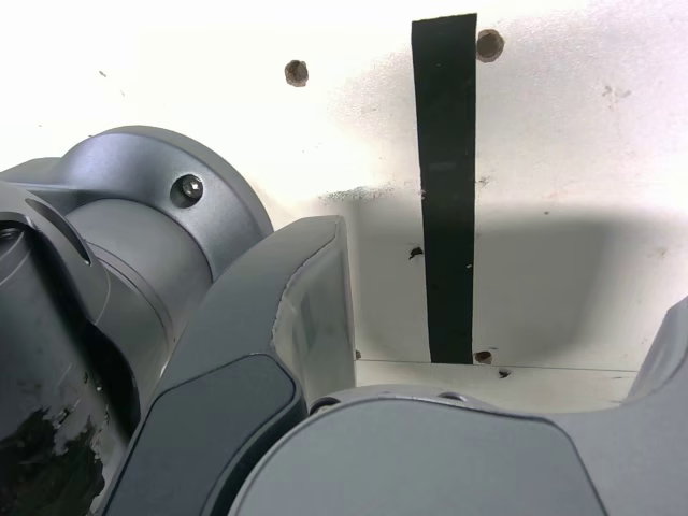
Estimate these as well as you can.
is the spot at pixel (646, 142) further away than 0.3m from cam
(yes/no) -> No
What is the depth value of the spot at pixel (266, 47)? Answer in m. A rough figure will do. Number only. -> 0.15
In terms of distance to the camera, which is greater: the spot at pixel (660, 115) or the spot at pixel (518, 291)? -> spot at pixel (518, 291)
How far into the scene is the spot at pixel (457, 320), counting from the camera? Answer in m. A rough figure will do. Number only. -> 0.19
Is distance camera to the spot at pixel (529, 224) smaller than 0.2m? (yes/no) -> Yes
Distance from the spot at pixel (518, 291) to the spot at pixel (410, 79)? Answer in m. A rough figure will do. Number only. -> 0.10
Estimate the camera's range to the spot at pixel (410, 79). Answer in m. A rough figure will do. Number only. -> 0.14
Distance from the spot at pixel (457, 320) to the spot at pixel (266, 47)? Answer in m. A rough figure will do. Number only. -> 0.14
